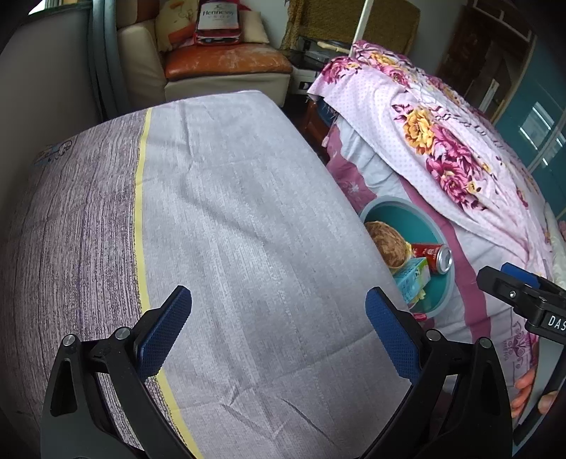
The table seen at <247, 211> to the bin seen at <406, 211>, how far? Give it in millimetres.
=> 332 millimetres
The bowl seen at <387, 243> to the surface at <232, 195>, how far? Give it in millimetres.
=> 292 millimetres
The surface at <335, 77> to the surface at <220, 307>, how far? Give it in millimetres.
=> 747 millimetres
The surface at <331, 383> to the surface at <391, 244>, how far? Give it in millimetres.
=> 287 millimetres
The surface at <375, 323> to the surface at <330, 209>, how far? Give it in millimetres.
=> 178 millimetres
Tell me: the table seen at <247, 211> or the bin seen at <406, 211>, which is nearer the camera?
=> the table
